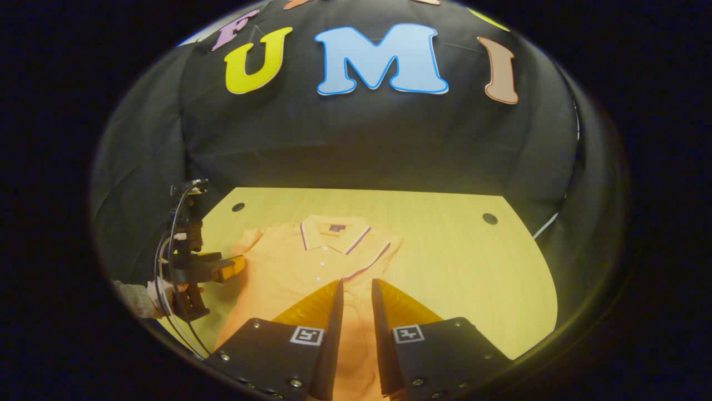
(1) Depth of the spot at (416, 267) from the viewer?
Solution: 13.8 inches
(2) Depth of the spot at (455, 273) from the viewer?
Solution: 12.6 inches
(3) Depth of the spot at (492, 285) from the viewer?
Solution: 10.7 inches
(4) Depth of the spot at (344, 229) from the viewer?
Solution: 18.0 inches
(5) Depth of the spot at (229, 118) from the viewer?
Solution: 18.1 inches
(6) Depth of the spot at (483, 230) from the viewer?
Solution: 16.6 inches
